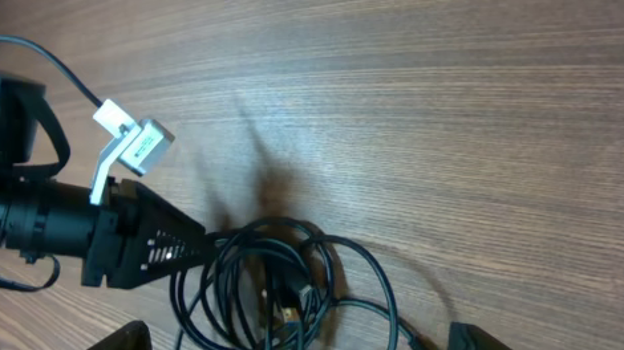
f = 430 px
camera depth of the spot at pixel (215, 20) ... 48 centimeters.
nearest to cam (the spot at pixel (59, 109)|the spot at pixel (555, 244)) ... The spot at pixel (555, 244).
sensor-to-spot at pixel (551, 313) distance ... 27 centimeters.
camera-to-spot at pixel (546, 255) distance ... 28 centimeters.
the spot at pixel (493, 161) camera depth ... 31 centimeters.
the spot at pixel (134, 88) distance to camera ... 53 centimeters.
